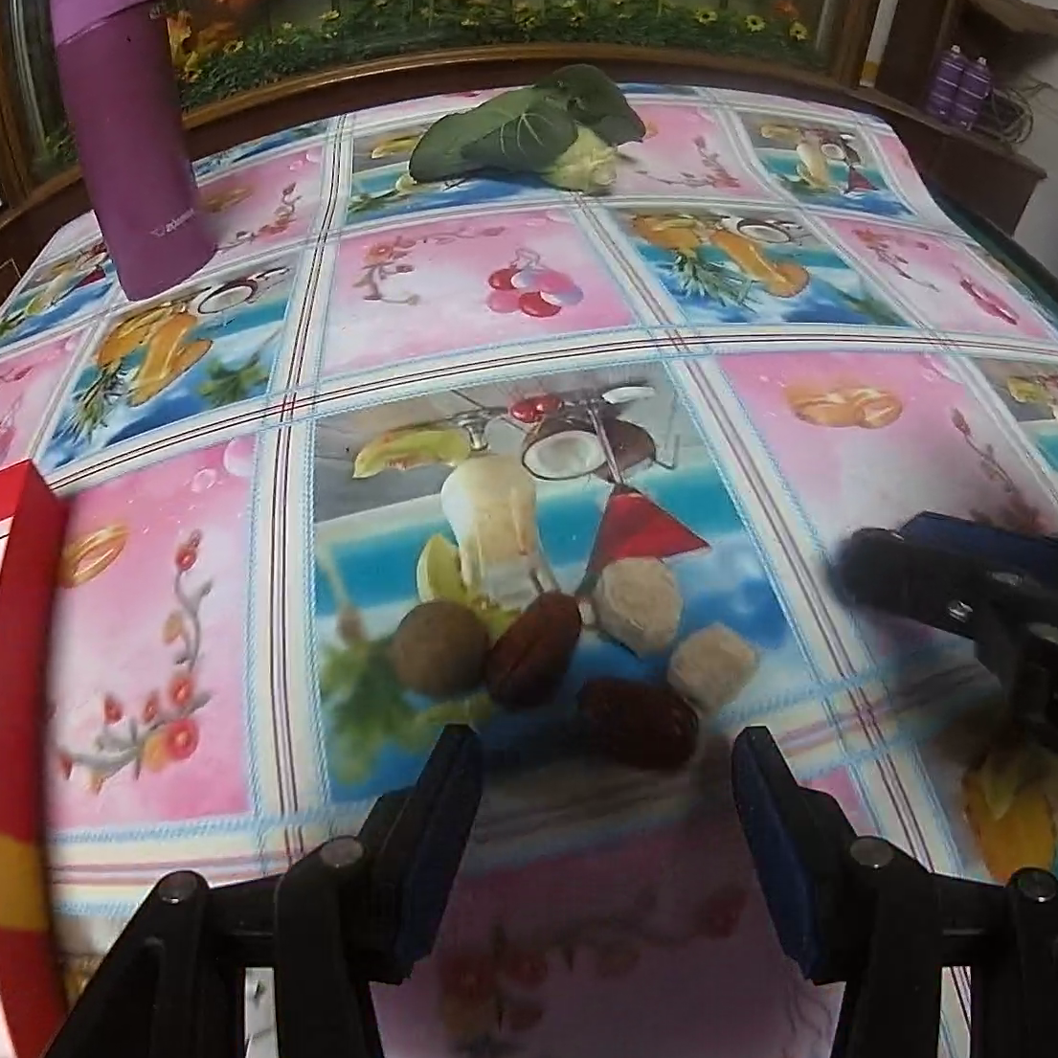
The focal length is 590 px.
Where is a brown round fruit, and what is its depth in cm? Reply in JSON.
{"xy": [438, 646], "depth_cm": 12.2}
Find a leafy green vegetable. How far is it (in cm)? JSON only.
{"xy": [532, 130], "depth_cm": 25.4}
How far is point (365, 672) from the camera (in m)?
0.134
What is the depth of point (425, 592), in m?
0.146
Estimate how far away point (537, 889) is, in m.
0.112
